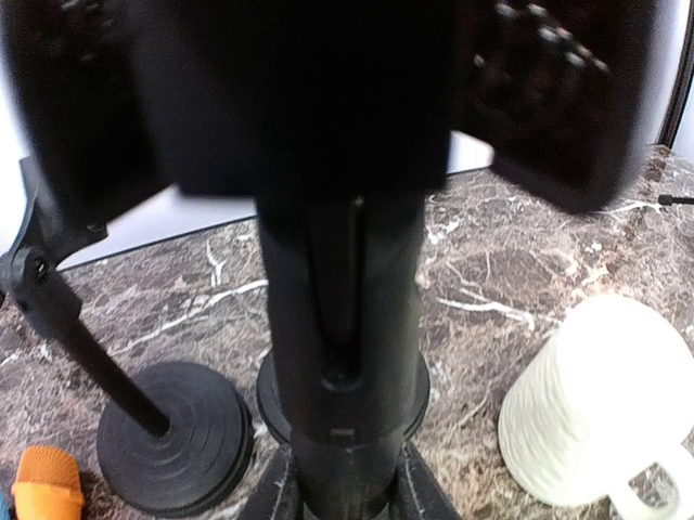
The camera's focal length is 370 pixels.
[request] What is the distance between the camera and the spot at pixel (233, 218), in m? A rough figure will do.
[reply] 0.39
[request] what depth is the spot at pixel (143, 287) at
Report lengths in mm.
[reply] 321
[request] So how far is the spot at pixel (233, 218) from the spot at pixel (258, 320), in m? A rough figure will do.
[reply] 0.15
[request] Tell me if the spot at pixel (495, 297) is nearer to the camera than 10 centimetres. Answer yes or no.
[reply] no
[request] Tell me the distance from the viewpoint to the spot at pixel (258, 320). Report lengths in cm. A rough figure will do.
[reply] 28
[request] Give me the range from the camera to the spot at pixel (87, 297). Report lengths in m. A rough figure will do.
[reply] 0.32
